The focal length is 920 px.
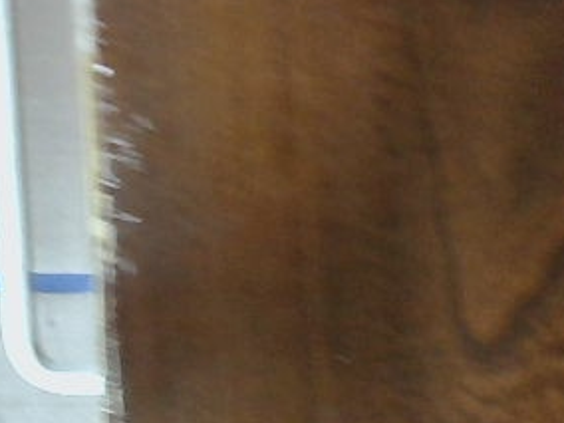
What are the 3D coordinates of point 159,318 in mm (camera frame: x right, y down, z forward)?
(-32, 28, 238)

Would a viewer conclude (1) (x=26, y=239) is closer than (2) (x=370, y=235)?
No

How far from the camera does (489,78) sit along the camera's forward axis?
24.4 centimetres

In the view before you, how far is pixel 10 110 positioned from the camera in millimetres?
432

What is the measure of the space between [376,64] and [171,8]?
5.3cm

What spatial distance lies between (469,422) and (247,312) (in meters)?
0.07

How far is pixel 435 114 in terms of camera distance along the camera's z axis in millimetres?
243

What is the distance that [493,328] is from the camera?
25.1cm

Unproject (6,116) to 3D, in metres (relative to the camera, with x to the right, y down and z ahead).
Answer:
(-0.130, -0.046, 0.432)

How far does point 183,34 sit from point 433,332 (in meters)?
0.10

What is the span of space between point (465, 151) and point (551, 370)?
0.06 meters

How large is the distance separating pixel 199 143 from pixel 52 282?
231mm

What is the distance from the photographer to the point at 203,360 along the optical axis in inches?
9.48

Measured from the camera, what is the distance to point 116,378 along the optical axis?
238 mm

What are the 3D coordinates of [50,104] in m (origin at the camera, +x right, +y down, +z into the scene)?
(-0.109, -0.051, 0.434)

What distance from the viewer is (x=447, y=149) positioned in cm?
24.5

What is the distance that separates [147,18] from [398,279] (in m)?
0.09

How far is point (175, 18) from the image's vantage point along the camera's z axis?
0.23 m

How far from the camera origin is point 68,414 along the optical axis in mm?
448
